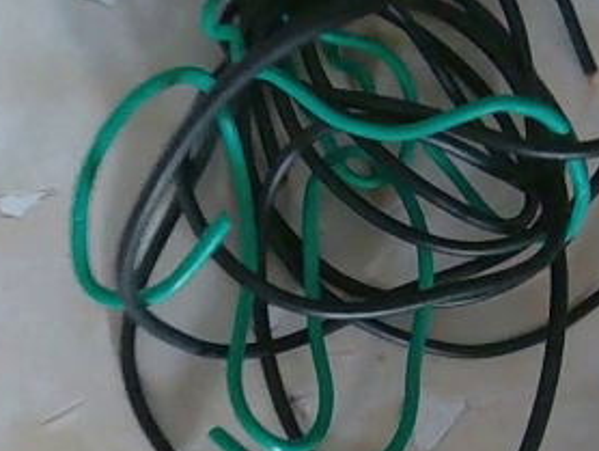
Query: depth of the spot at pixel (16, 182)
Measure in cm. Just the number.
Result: 16.6
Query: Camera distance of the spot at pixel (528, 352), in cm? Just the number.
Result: 19.6
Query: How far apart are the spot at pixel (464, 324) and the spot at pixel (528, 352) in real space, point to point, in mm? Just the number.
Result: 18
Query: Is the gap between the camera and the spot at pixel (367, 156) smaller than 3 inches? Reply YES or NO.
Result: NO.
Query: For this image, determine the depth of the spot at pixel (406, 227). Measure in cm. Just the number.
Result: 17.6
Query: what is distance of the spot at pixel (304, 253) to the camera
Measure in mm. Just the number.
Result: 176
